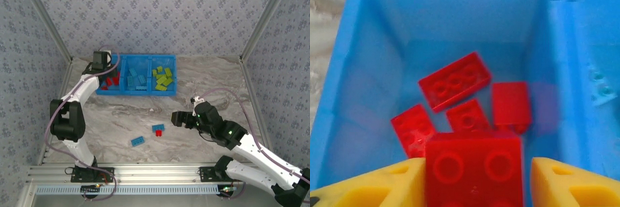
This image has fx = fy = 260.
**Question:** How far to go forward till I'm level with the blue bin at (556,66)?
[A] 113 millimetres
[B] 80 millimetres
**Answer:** B

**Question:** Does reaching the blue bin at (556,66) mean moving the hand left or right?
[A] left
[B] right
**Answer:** B

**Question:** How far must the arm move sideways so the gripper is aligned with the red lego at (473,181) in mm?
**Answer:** left 2 millimetres

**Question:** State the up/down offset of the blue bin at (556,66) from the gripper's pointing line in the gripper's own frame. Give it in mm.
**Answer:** up 6 millimetres

